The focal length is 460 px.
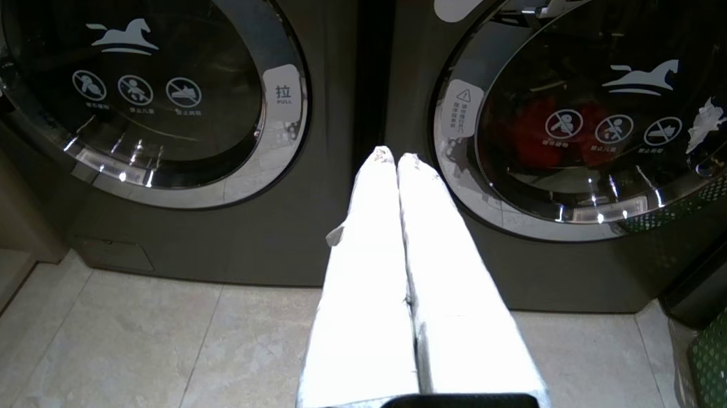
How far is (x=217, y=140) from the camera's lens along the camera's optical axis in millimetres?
794

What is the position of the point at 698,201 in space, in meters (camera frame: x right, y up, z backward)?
(0.588, 0.004, -0.813)

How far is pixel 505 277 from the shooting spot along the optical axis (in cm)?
102.2

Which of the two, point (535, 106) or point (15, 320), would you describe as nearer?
point (535, 106)

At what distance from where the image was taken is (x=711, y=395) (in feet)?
3.118

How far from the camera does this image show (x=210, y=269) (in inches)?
43.29

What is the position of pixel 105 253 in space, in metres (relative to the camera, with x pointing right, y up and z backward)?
(-0.619, -0.118, -1.075)

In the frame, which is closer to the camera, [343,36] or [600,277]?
[343,36]

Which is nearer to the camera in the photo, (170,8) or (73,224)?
(170,8)

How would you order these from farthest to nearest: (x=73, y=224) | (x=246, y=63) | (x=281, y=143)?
1. (x=73, y=224)
2. (x=281, y=143)
3. (x=246, y=63)

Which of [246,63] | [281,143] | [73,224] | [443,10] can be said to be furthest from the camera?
[73,224]

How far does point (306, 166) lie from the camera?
833 mm

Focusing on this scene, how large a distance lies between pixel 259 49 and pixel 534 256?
67.7 cm

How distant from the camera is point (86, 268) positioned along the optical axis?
3.846 feet

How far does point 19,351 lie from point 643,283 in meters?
1.424

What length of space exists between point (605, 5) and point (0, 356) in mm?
1359

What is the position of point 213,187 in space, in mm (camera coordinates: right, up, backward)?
(-288, 32, -861)

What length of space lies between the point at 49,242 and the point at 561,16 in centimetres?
117.9

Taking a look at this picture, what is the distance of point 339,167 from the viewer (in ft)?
2.762

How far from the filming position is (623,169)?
30.81 inches

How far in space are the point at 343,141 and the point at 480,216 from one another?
0.968ft

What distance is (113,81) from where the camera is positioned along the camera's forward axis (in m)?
0.709

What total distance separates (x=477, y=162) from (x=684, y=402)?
0.749m
